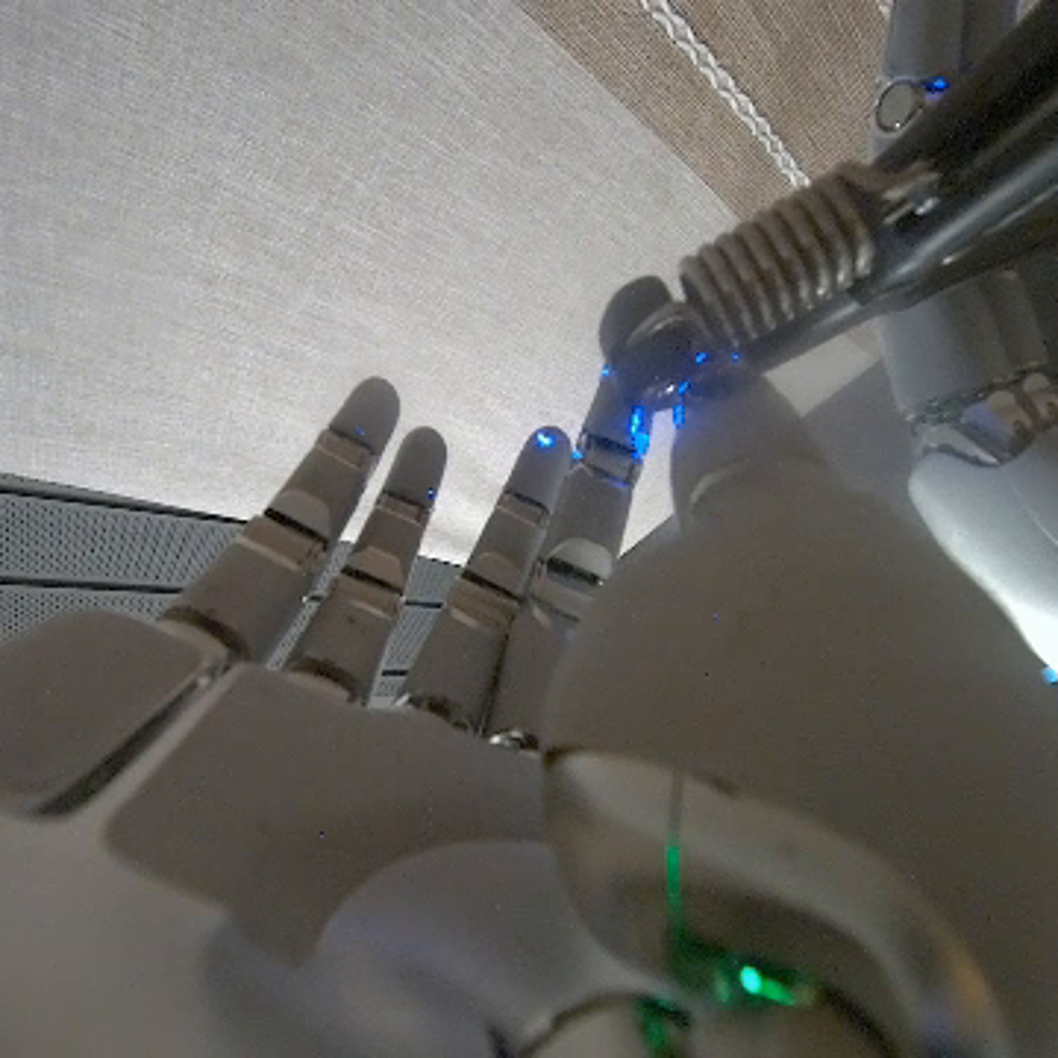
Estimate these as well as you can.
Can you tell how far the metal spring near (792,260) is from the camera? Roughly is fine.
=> 11 cm.
